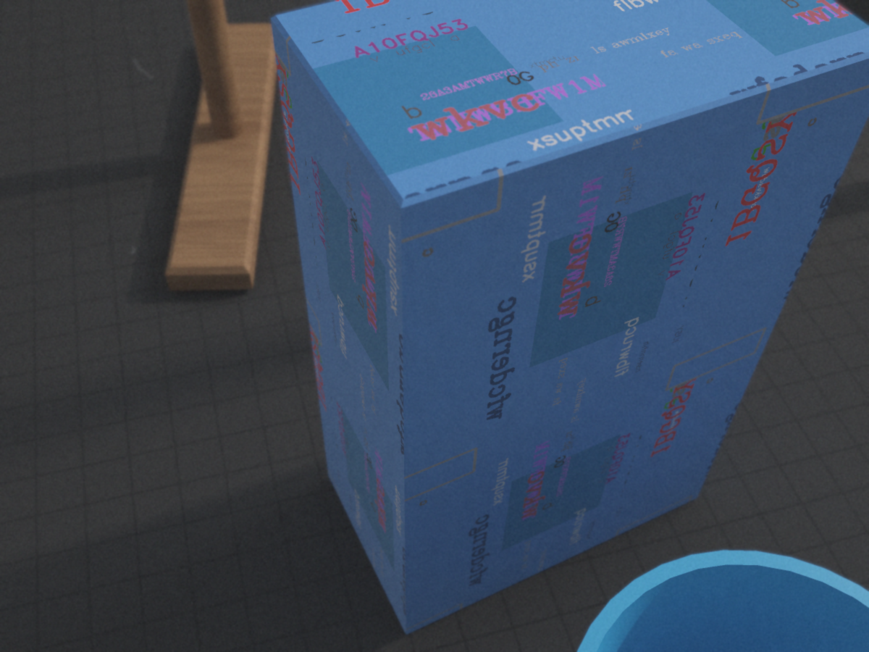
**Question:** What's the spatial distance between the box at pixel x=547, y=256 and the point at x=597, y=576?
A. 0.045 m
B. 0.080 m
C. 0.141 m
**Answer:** C.

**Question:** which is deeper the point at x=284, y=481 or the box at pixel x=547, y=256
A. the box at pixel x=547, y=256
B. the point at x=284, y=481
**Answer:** B.

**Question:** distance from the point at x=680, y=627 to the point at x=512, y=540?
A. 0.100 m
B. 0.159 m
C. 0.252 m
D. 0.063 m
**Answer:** D.

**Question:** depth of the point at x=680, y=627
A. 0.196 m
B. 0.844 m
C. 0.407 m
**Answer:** A.

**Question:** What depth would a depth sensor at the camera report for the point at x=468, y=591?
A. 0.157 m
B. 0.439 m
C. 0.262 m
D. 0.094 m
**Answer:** C.

